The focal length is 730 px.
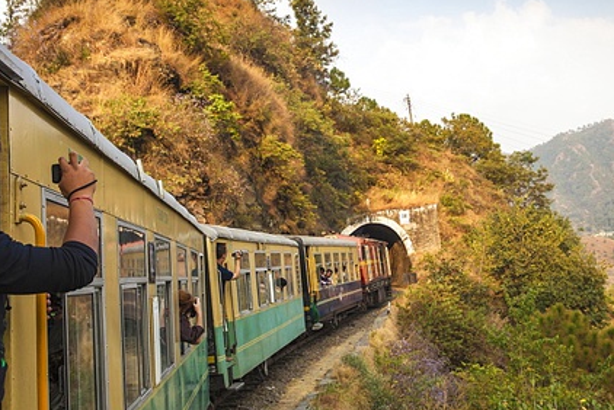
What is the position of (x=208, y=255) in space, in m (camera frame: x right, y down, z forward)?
(-1.25, 0.64, 9.44)

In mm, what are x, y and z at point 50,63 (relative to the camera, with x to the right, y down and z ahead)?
(-6723, -3733, 19542)

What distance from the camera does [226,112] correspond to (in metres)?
20.5

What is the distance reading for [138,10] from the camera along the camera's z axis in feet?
75.2

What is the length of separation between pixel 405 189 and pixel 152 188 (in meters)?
36.1

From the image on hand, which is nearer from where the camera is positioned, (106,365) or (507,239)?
(106,365)

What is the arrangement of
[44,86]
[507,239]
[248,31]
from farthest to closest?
[248,31] → [507,239] → [44,86]

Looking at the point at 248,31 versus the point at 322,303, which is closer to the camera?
the point at 322,303

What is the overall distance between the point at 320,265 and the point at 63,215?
1521 cm

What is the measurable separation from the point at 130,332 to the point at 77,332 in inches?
44.3

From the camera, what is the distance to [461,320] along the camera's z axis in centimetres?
1547

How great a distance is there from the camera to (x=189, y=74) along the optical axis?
21.2 metres

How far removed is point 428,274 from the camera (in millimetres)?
19158

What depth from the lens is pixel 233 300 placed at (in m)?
10.6

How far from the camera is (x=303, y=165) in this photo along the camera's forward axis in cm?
2787

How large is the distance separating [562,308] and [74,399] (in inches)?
647

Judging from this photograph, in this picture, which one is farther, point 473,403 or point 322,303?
point 322,303

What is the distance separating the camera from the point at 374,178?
41836 mm

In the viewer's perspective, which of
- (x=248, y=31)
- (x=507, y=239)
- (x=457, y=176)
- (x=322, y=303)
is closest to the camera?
(x=322, y=303)

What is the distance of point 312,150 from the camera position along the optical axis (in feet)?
104

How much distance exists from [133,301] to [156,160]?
13.3 meters

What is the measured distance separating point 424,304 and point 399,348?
4.02m

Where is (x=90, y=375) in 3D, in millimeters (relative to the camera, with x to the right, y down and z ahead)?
(-933, 740, 3249)
